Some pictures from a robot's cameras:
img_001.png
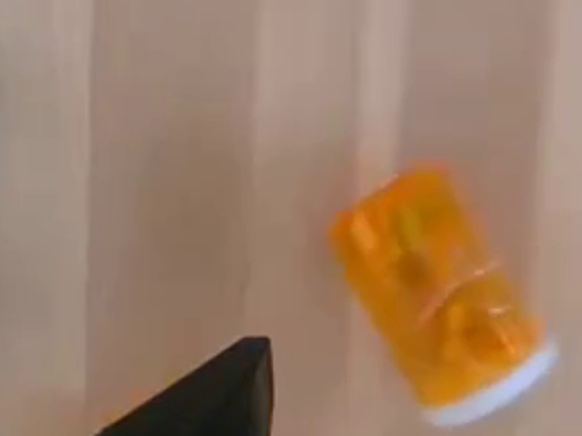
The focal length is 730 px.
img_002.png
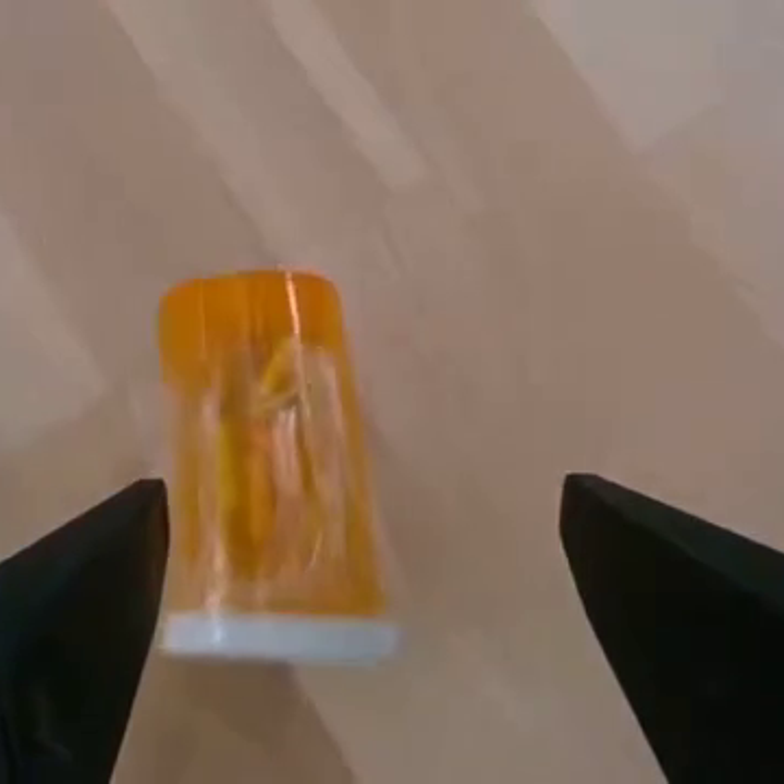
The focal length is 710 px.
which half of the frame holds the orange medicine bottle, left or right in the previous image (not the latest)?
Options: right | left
right
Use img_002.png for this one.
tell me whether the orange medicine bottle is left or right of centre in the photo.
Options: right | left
left
